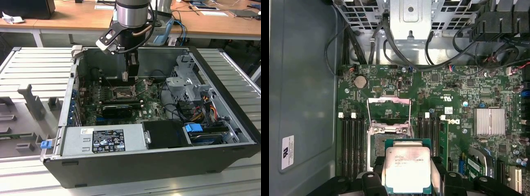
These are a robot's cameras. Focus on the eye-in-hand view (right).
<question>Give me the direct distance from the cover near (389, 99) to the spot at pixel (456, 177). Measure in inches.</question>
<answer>5.4 in</answer>
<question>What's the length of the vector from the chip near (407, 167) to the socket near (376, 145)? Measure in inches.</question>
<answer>4.7 in</answer>
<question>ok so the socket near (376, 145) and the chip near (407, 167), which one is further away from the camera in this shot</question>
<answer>the socket</answer>
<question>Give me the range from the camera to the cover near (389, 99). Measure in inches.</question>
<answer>8.7 in</answer>
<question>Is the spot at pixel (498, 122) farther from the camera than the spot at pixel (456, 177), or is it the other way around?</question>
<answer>the spot at pixel (498, 122)</answer>
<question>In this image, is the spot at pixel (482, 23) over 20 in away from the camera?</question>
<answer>nope</answer>
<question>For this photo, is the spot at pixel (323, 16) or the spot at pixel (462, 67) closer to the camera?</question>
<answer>the spot at pixel (323, 16)</answer>
